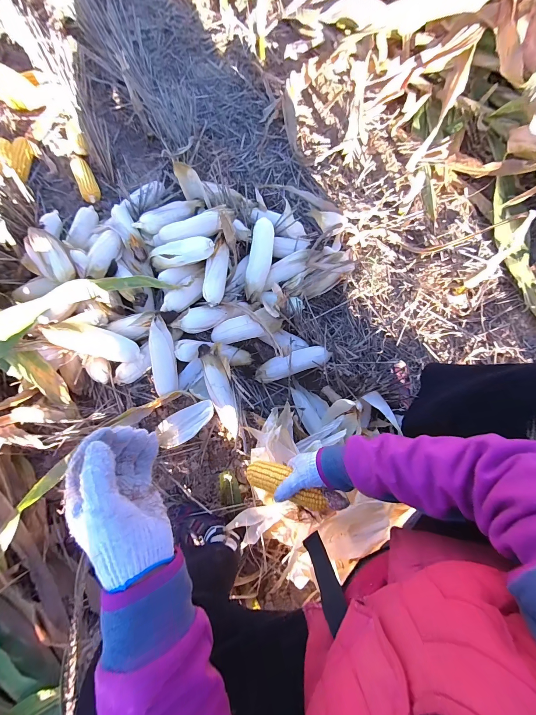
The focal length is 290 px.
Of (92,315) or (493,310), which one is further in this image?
(493,310)

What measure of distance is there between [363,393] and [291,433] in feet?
0.648

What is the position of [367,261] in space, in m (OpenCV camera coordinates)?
(0.298, -0.288, 0.871)

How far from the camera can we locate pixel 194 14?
1130 millimetres

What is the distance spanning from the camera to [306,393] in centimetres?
81.1

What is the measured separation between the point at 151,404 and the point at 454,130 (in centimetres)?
129.1

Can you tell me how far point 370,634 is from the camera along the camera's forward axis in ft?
0.825

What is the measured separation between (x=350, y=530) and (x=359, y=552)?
1.53 inches

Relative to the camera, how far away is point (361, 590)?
0.366 m

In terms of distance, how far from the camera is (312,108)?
1.034 meters

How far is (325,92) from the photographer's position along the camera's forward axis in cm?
103.1

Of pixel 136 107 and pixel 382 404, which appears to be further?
pixel 136 107

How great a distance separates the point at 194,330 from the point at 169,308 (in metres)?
0.086

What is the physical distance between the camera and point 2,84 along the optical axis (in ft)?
3.190

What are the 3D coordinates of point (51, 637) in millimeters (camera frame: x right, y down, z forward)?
(-412, 533, 551)

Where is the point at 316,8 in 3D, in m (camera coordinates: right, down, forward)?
(0.167, -1.193, 0.990)

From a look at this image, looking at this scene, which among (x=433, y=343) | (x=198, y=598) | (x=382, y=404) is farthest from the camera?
(x=433, y=343)

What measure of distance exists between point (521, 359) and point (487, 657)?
0.886 metres

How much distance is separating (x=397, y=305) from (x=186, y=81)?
1111 mm

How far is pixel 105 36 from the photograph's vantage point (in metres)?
1.007

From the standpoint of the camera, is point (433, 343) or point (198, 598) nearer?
point (198, 598)

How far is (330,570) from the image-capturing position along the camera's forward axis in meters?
0.407

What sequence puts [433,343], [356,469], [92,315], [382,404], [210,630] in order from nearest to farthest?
[210,630]
[356,469]
[382,404]
[92,315]
[433,343]
